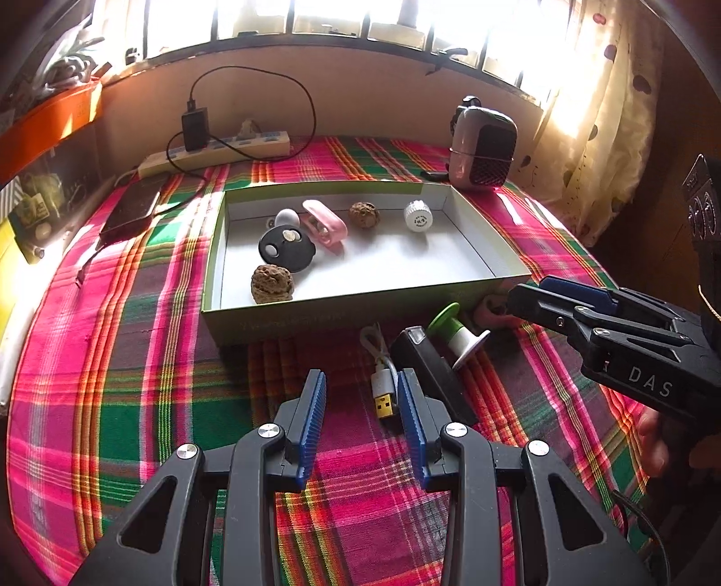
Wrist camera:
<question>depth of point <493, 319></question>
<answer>~18.7 centimetres.</answer>
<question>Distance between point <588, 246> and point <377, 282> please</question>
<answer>~85.0 centimetres.</answer>
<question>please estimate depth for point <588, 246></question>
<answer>~64.7 centimetres.</answer>
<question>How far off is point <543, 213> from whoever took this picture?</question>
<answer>~39.6 centimetres.</answer>
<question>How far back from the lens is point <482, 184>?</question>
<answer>~35.8 centimetres.</answer>
